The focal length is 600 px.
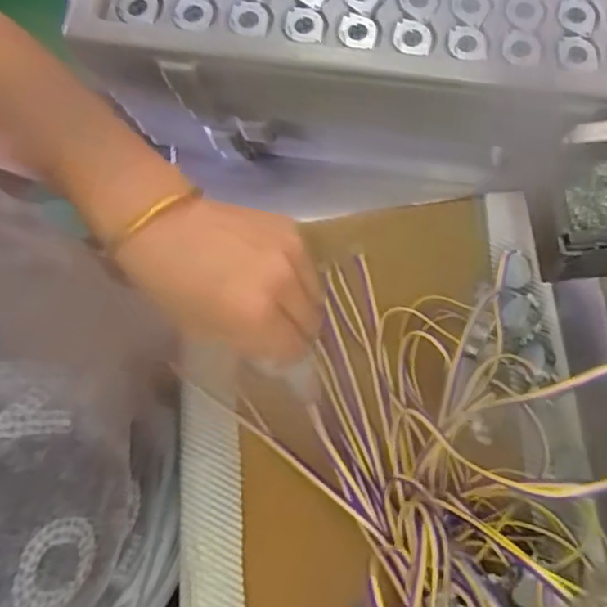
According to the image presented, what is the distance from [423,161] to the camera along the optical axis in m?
0.486

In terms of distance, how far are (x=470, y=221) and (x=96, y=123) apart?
24.4cm

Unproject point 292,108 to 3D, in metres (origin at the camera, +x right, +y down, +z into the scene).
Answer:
(-0.005, -0.140, 0.425)

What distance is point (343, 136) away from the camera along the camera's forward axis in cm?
45.6

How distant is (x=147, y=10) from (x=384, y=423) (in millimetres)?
315

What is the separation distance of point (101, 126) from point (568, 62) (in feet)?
0.918

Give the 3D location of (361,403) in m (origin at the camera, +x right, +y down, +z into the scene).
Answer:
(0.045, 0.066, 0.429)

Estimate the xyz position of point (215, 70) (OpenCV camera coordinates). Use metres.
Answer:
(-0.053, -0.150, 0.389)

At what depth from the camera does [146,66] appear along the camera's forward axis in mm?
402

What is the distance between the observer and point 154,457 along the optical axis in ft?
1.445

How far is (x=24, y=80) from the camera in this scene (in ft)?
1.146

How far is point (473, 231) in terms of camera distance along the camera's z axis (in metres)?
0.418

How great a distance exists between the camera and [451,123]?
0.392 meters

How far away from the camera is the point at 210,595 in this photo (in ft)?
1.431

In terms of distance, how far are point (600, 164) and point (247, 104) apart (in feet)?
0.830

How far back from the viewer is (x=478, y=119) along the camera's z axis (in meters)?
0.384

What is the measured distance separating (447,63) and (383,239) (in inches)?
5.42

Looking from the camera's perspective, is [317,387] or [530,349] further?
[317,387]

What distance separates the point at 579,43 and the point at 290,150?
24.7 centimetres
